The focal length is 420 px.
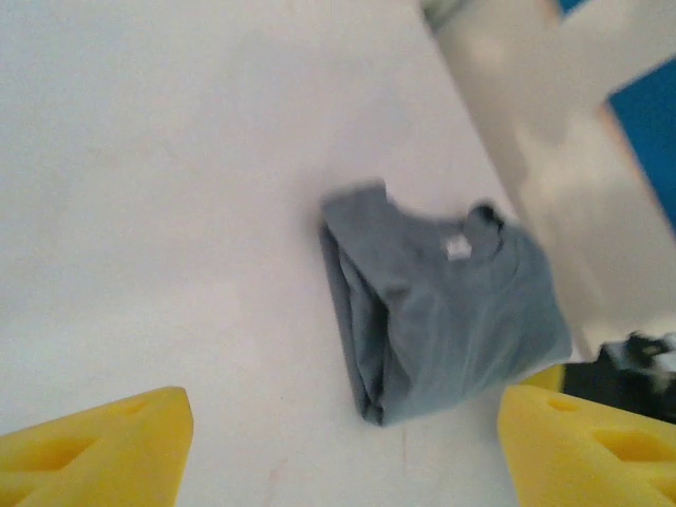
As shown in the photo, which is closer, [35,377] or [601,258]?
[35,377]

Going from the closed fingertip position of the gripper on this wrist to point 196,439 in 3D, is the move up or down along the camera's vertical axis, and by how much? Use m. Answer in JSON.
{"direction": "down", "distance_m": 0.065}

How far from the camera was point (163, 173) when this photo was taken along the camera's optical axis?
262 millimetres

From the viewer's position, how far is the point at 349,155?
1.222ft

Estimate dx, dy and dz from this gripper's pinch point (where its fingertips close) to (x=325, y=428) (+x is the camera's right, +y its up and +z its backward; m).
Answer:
(-0.010, -0.078, -0.174)

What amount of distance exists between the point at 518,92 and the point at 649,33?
14.5cm

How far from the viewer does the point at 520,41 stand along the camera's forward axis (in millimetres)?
537

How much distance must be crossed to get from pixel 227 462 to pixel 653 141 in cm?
53.0

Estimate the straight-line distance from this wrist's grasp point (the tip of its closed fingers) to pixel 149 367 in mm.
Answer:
165

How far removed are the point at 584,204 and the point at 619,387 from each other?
31.8 cm

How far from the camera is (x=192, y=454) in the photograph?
0.713ft

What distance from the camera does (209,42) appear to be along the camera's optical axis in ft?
1.055

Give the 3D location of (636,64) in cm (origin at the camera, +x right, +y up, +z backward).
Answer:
(33.1, 20.9, -45.7)

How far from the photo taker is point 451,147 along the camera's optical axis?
1.587 ft

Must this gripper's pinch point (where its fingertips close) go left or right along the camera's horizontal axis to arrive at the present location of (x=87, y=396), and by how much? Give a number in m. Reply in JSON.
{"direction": "left", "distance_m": 0.123}

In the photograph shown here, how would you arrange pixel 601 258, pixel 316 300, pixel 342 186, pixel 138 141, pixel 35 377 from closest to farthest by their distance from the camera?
pixel 35 377 < pixel 138 141 < pixel 316 300 < pixel 342 186 < pixel 601 258

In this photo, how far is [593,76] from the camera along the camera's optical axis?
487 millimetres

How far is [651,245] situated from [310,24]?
1.483 feet

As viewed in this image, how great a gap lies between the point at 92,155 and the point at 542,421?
10.21 inches

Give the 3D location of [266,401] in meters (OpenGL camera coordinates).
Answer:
(-0.043, -0.090, -0.250)

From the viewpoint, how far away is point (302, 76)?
372 mm

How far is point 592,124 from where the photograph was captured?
1.631ft

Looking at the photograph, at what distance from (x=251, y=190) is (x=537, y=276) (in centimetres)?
27.0

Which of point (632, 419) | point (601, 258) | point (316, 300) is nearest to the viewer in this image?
point (632, 419)

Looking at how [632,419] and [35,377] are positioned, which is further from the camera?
[35,377]

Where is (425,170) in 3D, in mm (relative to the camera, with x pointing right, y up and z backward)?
(91, 86, -435)

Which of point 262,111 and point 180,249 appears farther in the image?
point 262,111
